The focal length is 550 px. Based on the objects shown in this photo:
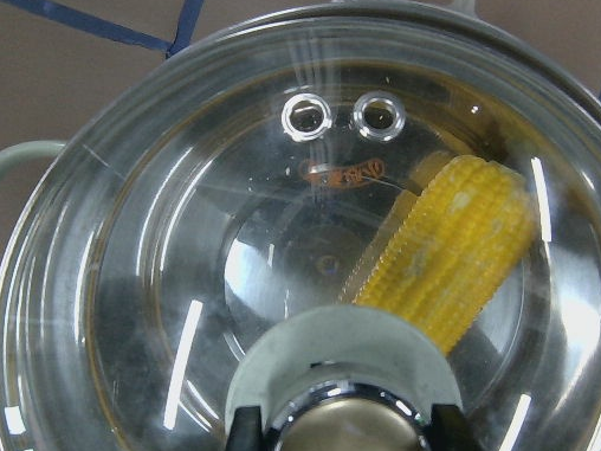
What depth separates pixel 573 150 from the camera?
0.204 m

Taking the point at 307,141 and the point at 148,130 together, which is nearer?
the point at 148,130

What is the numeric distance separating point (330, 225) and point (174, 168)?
3.48 inches

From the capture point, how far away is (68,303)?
21.2cm

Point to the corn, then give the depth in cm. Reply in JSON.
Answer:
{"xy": [458, 251], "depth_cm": 23.5}

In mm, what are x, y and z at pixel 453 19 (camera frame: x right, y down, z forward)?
(52, -71, 187)

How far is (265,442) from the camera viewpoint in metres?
0.143

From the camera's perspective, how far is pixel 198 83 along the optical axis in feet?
0.666

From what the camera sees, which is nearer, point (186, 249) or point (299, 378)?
point (299, 378)

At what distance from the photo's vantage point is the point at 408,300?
0.793 feet

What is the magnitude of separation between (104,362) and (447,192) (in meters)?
0.162

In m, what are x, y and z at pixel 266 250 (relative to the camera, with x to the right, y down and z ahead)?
(-0.017, 0.013, 0.280)

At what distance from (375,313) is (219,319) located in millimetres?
126

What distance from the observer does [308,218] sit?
0.280m

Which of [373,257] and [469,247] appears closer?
[469,247]

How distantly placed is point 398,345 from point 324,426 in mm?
37

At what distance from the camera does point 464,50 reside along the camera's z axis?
19.4 centimetres

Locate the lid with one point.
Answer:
(162,309)

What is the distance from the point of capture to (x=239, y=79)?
0.210m
